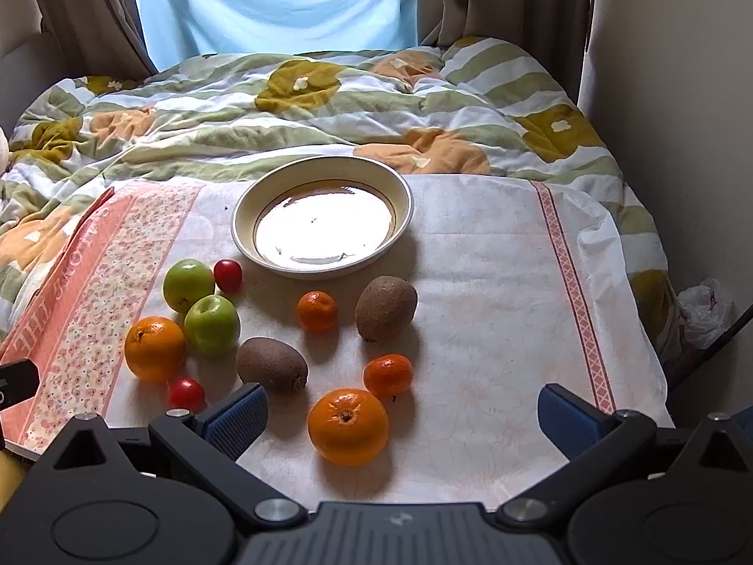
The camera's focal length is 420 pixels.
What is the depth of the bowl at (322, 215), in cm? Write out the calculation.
Actual size ≈ 20.3 cm
Opposite edges: (232, 235), (412, 198)
Size in the image = sqrt((412 - 232)^2 + (235 - 198)^2) = 184 px
Distance = focal length * actual size / size in the image = 420 * 20.3 / 184 = 46.3 cm
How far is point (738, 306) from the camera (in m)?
0.669
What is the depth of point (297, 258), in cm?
44.1
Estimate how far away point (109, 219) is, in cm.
50.8
